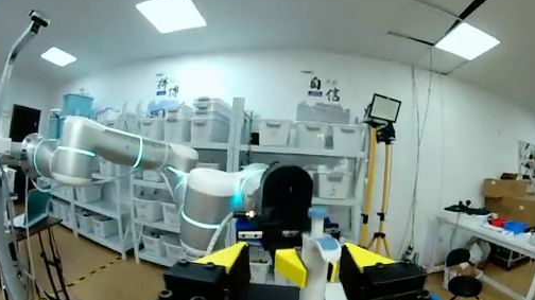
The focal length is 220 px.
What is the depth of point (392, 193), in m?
2.43
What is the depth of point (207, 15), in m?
1.73
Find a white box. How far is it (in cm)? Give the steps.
Location: (274, 129)
Endpoints: (259, 132), (290, 132)
Apparent span = 290 - 259 = 31 px
True span ≈ 26.6 cm
Depth = focal length × true span / apparent span = 220 × 26.6 / 31 = 188.8 cm
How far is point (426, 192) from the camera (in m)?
2.44
